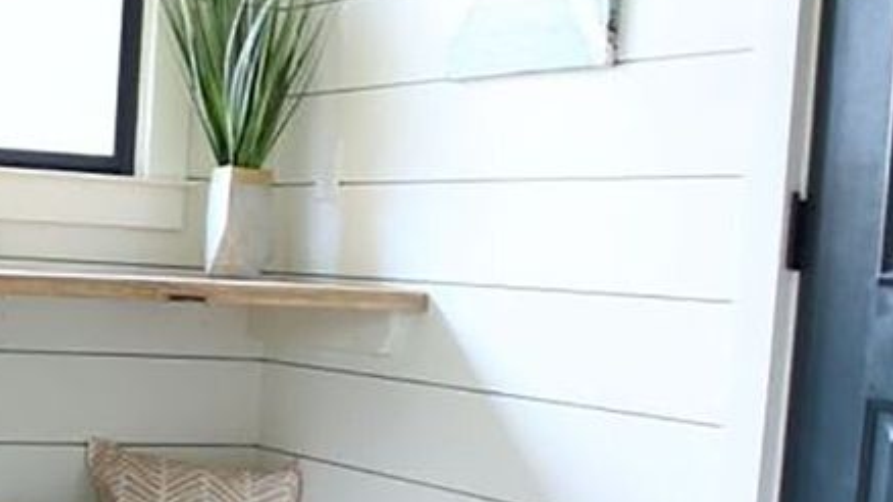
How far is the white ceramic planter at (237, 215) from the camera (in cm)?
424.6
